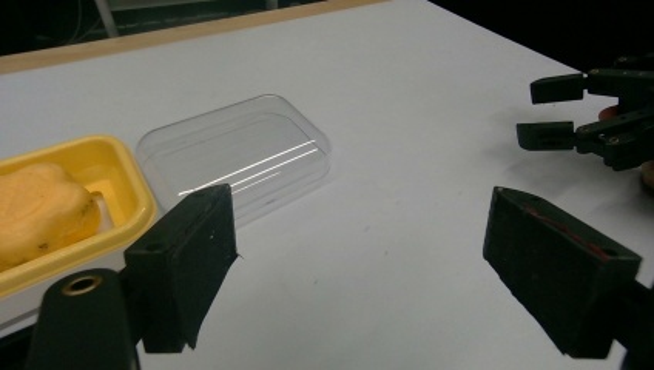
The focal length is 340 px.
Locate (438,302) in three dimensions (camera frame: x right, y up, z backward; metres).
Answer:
(0.085, -0.090, -0.254)

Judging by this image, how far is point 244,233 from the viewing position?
0.28m

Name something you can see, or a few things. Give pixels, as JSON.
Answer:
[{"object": "lid", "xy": [238, 154]}]

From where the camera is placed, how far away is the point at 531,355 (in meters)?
0.23

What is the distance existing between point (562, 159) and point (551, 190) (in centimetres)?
5.9

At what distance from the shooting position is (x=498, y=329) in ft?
0.80

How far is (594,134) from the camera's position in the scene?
0.963 ft

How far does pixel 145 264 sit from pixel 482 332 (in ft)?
0.81

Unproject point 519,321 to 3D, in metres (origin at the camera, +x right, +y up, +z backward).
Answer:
(0.143, -0.102, -0.248)

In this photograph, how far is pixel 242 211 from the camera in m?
0.29

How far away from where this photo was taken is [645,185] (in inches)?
13.85

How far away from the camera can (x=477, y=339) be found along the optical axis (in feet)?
0.78

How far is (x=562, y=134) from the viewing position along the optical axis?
0.31 m

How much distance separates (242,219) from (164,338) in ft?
0.74
